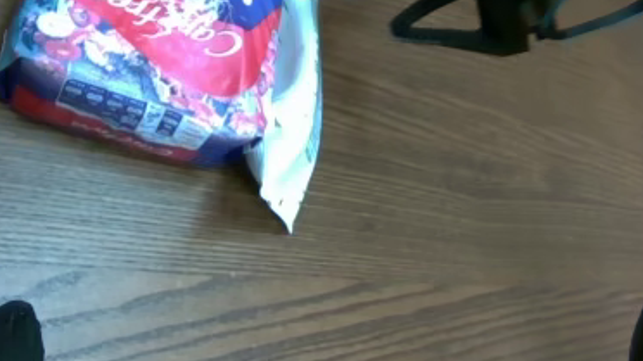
Q: With respect to the gripper, is the packet at (x=140, y=47) located on the left or on the right?
[A] right [B] left
A: B
Q: How much more must the gripper move forward for its fingers to be level with the packet at (x=140, y=47)?
[A] 0.420 m [B] 0.197 m
A: B
